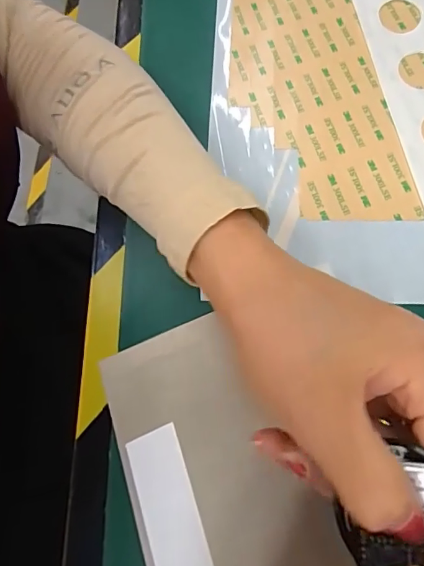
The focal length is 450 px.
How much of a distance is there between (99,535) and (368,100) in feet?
0.872

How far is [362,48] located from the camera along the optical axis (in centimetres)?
26.3

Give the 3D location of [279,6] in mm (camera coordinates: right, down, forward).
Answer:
(48, -200, 277)

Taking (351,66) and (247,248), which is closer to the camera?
(247,248)

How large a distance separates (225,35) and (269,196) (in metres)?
0.122

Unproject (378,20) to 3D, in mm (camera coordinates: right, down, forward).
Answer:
(116, -183, 264)

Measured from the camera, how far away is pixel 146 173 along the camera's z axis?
0.207 metres

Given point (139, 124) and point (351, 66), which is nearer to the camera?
point (139, 124)

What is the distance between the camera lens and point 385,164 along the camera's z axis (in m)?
0.252

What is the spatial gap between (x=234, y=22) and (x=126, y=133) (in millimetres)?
139

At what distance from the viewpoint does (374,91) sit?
258mm

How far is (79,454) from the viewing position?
0.258 m

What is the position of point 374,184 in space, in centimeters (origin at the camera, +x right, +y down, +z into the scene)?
(9.7, -6.0, 25.2)

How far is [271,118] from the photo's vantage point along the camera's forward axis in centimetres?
26.6

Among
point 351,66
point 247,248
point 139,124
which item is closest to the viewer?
point 247,248

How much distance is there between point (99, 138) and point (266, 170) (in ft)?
0.327

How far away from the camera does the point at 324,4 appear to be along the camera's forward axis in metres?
0.273

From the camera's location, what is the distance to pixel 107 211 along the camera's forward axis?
0.871 ft

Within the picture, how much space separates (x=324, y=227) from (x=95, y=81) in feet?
0.489

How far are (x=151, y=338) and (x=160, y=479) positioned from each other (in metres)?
0.061

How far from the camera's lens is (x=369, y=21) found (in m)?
0.265

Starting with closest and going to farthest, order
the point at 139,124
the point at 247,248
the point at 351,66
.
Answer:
the point at 247,248
the point at 139,124
the point at 351,66
